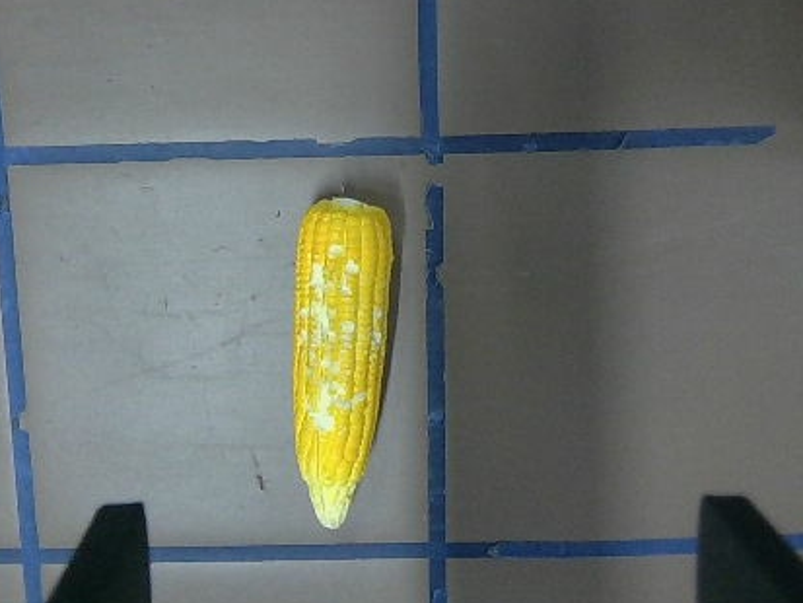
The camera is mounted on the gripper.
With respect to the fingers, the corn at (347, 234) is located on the left.
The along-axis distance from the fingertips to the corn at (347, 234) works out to 29.1 centimeters.
